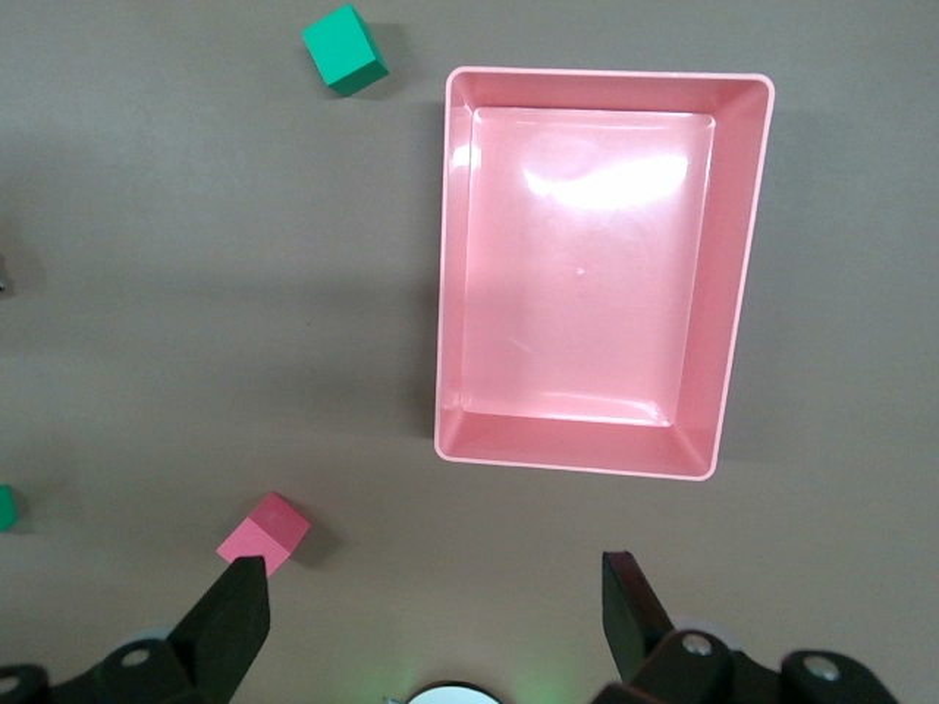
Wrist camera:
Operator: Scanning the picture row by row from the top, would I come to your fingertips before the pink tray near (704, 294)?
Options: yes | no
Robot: no
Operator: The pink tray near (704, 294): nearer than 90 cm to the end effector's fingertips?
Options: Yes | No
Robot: Yes
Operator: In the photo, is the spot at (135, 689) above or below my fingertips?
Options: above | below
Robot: below
